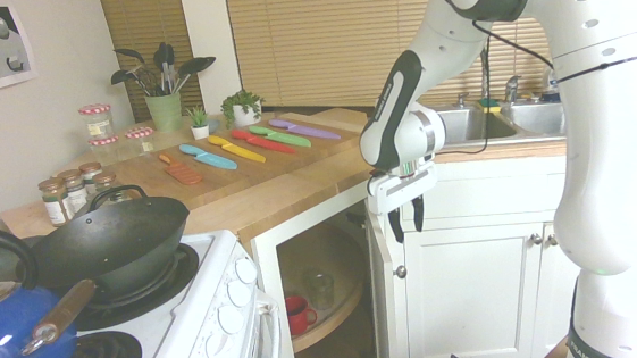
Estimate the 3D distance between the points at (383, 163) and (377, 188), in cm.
12.9
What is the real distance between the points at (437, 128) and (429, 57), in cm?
19.6
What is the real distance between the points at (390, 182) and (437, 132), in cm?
17.0
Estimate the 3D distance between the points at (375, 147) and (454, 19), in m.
0.28
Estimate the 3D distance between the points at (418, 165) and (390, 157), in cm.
18.2
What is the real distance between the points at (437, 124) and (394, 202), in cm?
21.9
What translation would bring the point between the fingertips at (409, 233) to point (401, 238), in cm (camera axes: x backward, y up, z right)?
3.2, -0.6, -2.2
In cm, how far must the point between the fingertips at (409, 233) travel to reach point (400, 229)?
5.0
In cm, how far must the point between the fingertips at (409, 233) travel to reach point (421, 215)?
5.4
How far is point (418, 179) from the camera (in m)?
1.05
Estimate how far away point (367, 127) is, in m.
0.87
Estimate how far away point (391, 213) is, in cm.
102.8
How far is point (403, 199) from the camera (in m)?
1.03
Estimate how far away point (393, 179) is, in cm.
100.1
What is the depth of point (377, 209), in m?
0.99
